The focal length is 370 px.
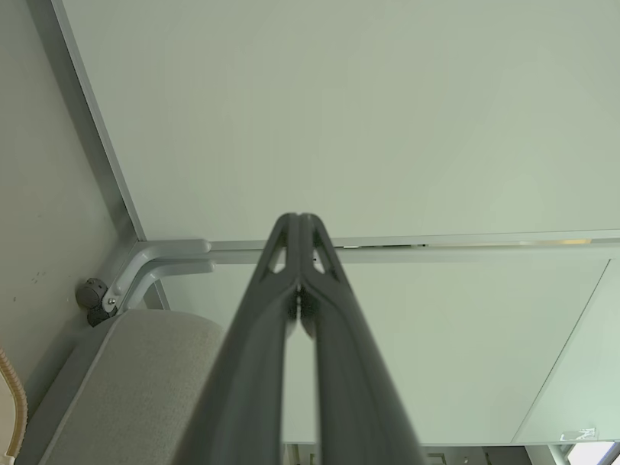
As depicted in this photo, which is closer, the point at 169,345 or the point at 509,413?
the point at 169,345

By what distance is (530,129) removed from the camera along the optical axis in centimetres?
80.4

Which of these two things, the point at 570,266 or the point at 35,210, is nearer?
the point at 35,210

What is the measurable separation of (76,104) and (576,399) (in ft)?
5.46

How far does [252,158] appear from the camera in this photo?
82.4 cm

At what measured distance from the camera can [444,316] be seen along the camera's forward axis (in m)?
1.09

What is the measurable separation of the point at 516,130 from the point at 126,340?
922mm

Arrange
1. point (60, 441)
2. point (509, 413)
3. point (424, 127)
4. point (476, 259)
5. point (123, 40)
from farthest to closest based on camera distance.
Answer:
1. point (509, 413)
2. point (476, 259)
3. point (424, 127)
4. point (123, 40)
5. point (60, 441)

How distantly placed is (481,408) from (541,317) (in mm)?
460

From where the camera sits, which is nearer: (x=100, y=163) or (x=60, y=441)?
(x=60, y=441)

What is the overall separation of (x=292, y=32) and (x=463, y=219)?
58.4 centimetres

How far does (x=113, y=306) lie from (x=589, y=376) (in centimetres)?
142.6

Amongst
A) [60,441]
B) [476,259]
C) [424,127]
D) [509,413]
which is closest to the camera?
[60,441]

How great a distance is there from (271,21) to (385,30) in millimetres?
211

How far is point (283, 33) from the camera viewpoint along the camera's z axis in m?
0.69

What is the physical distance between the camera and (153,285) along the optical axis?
3.292 ft

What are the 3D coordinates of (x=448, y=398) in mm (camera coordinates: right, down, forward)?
(481, 576, 1311)

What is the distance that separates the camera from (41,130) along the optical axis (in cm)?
72.0

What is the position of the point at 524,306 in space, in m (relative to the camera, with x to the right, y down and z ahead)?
(0.604, 0.209, 1.075)

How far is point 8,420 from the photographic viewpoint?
438 millimetres

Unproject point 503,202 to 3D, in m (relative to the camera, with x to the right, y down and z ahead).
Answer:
(0.460, -0.071, 0.908)

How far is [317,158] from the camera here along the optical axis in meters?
0.83

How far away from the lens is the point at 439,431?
56.13 inches
